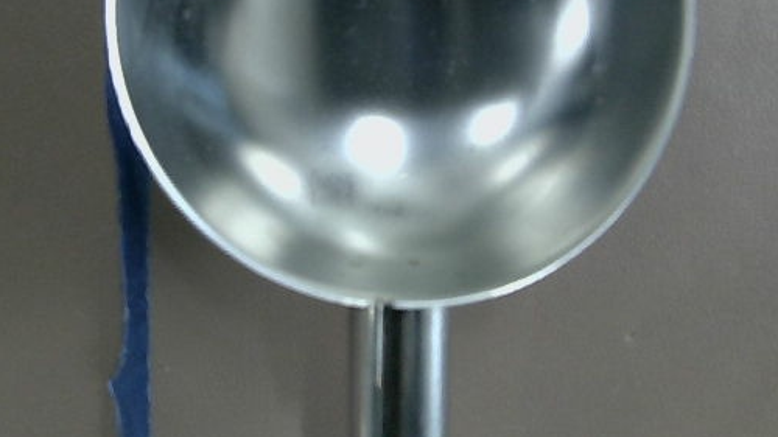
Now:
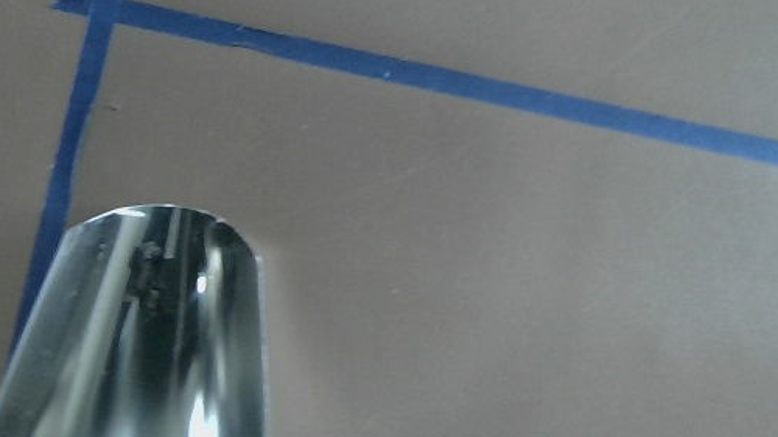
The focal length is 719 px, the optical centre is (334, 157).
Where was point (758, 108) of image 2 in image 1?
out of view
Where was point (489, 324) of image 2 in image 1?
out of view
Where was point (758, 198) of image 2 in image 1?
out of view
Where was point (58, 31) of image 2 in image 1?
out of view
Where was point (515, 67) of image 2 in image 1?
out of view
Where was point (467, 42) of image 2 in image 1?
out of view
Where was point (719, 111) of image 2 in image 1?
out of view
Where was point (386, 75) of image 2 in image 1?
out of view
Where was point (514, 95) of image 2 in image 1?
out of view
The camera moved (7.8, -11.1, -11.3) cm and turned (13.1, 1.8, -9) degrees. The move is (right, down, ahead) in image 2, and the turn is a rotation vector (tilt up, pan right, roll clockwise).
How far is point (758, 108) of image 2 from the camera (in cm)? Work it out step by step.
In image 1: out of view, so can't triangulate
Depth by eye ≈ 30.3 cm
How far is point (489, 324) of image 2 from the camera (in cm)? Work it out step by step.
In image 1: out of view, so can't triangulate
Depth by eye ≈ 29.2 cm
